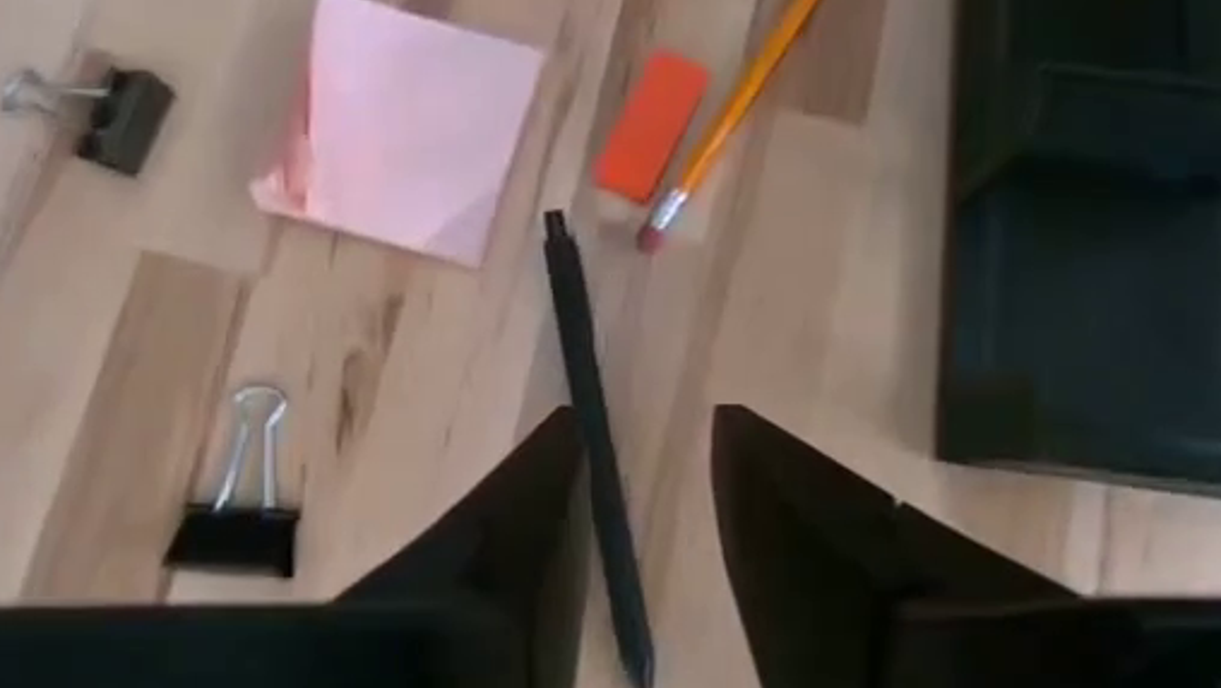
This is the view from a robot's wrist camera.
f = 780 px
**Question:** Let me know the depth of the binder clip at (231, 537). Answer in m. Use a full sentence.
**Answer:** The distance between the lens and the binder clip at (231, 537) is 0.228 m.

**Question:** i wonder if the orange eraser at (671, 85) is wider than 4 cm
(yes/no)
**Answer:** no

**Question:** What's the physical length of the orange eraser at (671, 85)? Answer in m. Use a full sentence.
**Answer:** End to end, the orange eraser at (671, 85) spans about 0.050 m.

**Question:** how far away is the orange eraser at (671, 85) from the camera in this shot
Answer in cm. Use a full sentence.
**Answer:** The camera sees the orange eraser at (671, 85) at a depth of 25.4 cm.

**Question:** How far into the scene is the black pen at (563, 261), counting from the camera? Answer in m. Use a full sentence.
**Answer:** The estimated depth of the black pen at (563, 261) from the camera is 0.242 m.

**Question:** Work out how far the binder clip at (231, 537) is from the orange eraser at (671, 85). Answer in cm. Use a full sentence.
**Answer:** The segment joining the binder clip at (231, 537) and the orange eraser at (671, 85) has a length of 19.4 cm.

